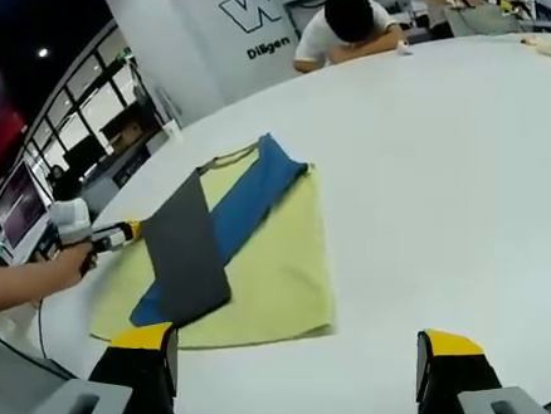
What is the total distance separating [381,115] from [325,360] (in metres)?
0.419

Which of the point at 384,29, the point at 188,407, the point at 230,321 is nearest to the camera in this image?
the point at 188,407

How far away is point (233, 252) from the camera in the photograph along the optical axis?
31.0cm

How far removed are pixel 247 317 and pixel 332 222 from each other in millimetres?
134

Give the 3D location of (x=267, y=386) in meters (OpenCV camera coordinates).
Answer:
(-0.008, 0.135, 0.167)

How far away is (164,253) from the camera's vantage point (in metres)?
0.381

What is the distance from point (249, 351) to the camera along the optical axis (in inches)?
7.85

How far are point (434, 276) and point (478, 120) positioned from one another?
28.7 centimetres

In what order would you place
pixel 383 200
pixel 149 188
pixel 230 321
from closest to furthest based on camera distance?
pixel 230 321
pixel 383 200
pixel 149 188

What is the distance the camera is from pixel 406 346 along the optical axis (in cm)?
14.7

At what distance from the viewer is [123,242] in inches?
16.53

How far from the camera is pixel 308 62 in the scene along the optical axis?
47.52 inches

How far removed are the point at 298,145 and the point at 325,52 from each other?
935 mm

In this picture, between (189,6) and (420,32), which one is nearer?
(420,32)

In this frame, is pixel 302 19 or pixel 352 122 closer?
pixel 352 122

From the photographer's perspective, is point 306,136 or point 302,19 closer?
point 306,136

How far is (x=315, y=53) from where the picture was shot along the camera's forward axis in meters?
1.158

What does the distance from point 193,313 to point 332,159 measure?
28.3 cm

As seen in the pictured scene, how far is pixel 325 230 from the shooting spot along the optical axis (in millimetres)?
276

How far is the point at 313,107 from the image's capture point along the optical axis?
0.627 m

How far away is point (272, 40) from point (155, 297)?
280.4 centimetres

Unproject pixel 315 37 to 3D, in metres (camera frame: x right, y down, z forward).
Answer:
(0.185, -0.834, 1.102)

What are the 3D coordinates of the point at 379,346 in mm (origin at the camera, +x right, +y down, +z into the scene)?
(72, 98, 157)
